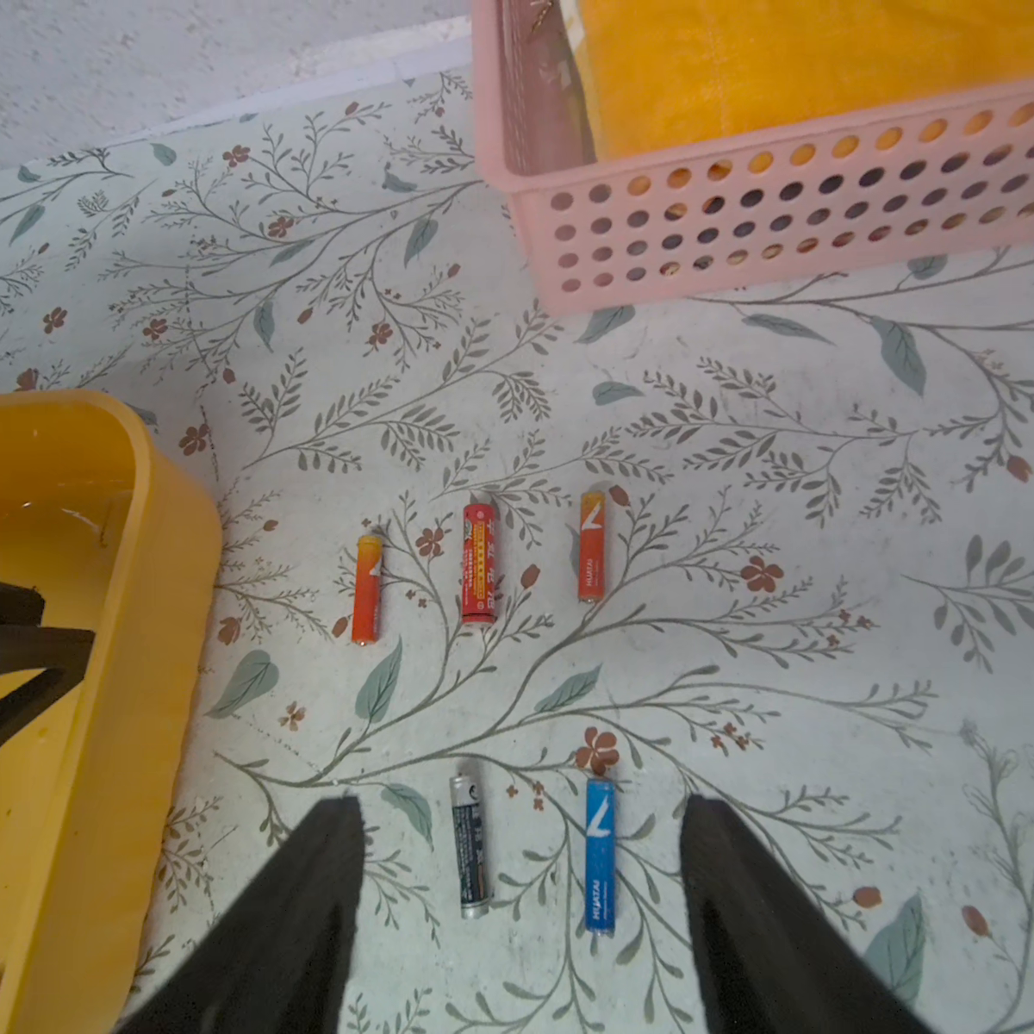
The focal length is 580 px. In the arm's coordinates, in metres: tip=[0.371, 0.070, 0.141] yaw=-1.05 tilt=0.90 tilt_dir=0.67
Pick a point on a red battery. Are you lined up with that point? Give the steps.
Red battery: pixel (481, 562)
Spot straight below the gripper: (584, 809)
Offset right in the picture ≈ -0.039 m
Offset up in the picture ≈ 0.086 m
Picture right, in the arm's axes = (cos(yaw), sin(yaw)) = (cos(-1.05), sin(-1.05)) = (0.498, -0.867)
Picture up, in the arm's axes = (-sin(yaw), cos(yaw)) = (0.867, 0.498)
Move = offset right · picture right + offset up · picture up = -0.039 · (0.498, -0.867) + 0.086 · (0.867, 0.498) = (0.055, 0.077) m
Target = tip + move = (0.371, 0.070) + (0.055, 0.077) = (0.426, 0.147) m
Distance to move = √(0.055² + 0.077²) = 0.095 m
Lined up (within 0.02 m)? 0.095 ≥ 0.02, so no
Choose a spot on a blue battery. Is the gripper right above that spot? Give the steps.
Blue battery: pixel (597, 855)
Spot straight below the gripper: (584, 809)
Offset right in the picture ≈ 0.005 m
Offset up in the picture ≈ -0.013 m
Picture right, in the arm's axes = (cos(yaw), sin(yaw)) = (cos(-1.05), sin(-1.05)) = (0.498, -0.867)
Picture up, in the arm's axes = (-sin(yaw), cos(yaw)) = (0.867, 0.498)
Move = offset right · picture right + offset up · picture up = 0.005 · (0.498, -0.867) + (-0.013) · (0.867, 0.498) = (-0.009, -0.011) m
Target = tip + move = (0.371, 0.070) + (-0.009, -0.011) = (0.362, 0.059) m
Distance to move = √((-0.009)² + (-0.011)²) = 0.014 m
Lined up (within 0.02 m)? 0.014 < 0.02, so yes
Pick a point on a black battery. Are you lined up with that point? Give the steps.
Black battery: pixel (468, 846)
Spot straight below the gripper: (584, 809)
Offset right in the picture ≈ -0.041 m
Offset up in the picture ≈ -0.012 m
Picture right, in the arm's axes = (cos(yaw), sin(yaw)) = (cos(-1.05), sin(-1.05)) = (0.498, -0.867)
Picture up, in the arm's axes = (-sin(yaw), cos(yaw)) = (0.867, 0.498)
Move = offset right · picture right + offset up · picture up = -0.041 · (0.498, -0.867) + (-0.012) · (0.867, 0.498) = (-0.031, 0.030) m
Target = tip + move = (0.371, 0.070) + (-0.031, 0.030) = (0.340, 0.100) m
Distance to move = √((-0.031)² + 0.030²) = 0.043 m
Lined up (within 0.02 m)? 0.043 ≥ 0.02, so no
